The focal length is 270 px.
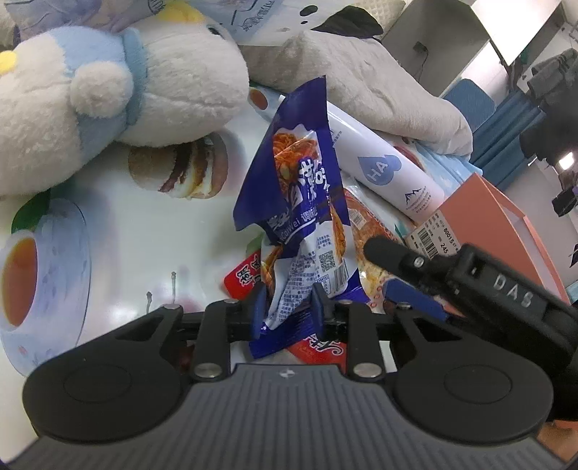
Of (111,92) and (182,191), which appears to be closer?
(111,92)

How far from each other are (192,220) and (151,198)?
3.3 centimetres

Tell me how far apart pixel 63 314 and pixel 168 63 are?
6.02 inches

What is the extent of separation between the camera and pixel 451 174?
0.590 m

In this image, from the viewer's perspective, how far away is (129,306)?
123 mm

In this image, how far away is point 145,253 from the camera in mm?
145

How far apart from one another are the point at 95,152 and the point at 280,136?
111mm

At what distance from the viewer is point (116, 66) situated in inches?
3.79

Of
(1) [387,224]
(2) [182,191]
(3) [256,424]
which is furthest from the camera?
(1) [387,224]

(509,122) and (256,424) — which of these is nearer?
(256,424)

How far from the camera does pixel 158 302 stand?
13.3 cm

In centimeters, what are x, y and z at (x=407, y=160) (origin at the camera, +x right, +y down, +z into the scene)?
(14.1, -8.0, 29.6)

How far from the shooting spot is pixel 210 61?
145 mm

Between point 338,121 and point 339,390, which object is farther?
point 338,121

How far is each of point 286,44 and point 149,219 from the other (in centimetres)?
28.7

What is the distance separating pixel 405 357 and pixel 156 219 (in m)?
0.158

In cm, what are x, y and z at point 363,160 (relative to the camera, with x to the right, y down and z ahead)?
(8.2, -7.3, 28.3)

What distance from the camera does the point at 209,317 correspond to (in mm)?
87

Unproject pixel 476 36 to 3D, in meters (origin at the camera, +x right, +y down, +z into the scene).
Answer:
(1.328, -1.349, 1.191)

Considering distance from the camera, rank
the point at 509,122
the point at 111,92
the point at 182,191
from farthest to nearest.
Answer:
the point at 509,122
the point at 182,191
the point at 111,92

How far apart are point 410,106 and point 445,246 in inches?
13.18

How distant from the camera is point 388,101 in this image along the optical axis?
16.87 inches

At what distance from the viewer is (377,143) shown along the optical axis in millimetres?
282
